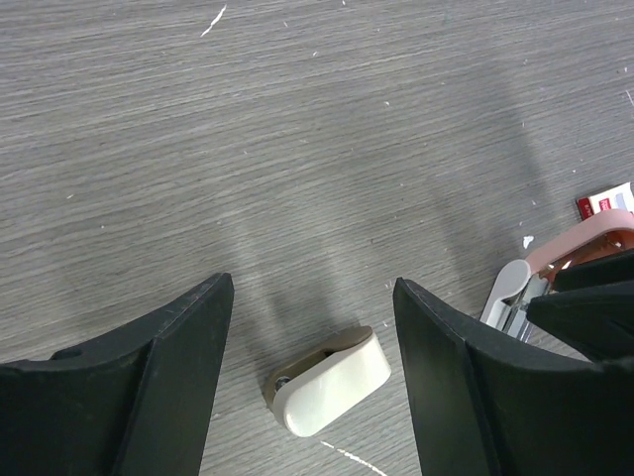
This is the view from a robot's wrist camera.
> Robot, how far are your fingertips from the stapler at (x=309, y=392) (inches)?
Approx. 2.2 in
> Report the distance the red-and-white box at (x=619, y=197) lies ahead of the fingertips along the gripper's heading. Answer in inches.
Approx. 4.4 in
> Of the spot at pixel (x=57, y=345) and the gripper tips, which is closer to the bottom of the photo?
The spot at pixel (x=57, y=345)
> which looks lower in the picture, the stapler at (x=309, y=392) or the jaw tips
The stapler at (x=309, y=392)
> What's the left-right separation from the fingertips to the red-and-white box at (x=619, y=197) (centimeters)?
Right 21.3 cm
